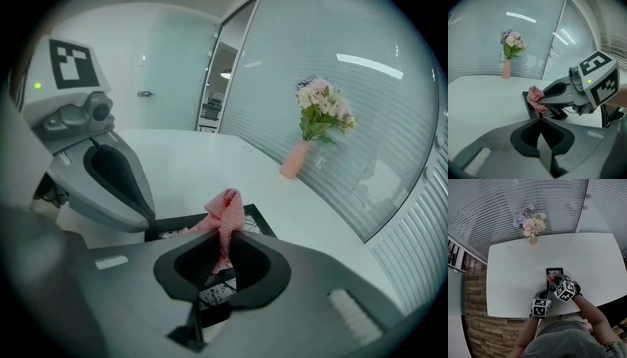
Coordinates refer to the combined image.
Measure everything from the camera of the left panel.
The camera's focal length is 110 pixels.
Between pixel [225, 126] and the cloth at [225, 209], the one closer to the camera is the cloth at [225, 209].
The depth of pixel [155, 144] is 280 mm.
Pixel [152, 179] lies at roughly 167 mm from the camera.
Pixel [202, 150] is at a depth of 317 mm.
